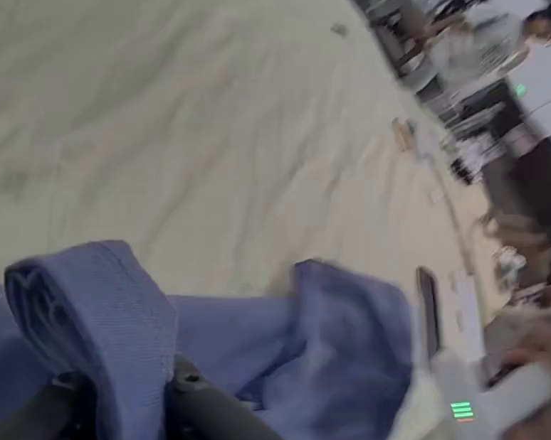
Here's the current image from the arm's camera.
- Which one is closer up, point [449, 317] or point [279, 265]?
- Point [279, 265]
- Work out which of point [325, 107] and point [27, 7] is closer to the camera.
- Point [27, 7]
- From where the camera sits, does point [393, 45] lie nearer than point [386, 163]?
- No
